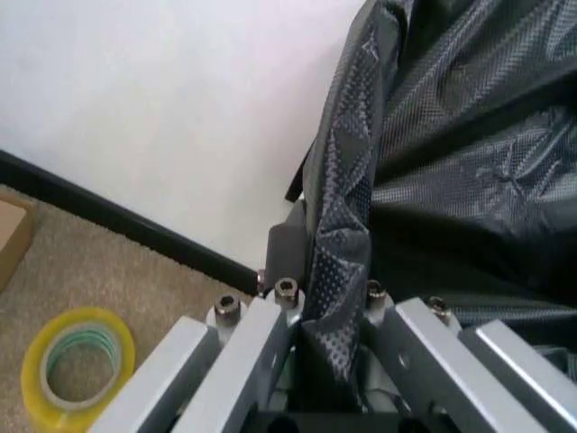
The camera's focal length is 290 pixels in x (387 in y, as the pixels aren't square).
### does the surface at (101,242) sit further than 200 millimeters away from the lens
Yep.

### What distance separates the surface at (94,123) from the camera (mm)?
420 millimeters.

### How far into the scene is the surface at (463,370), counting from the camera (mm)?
64 millimeters.

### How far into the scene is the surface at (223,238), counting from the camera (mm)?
542 millimeters.

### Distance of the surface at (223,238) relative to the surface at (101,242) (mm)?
208 millimeters.

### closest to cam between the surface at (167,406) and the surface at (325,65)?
The surface at (167,406).

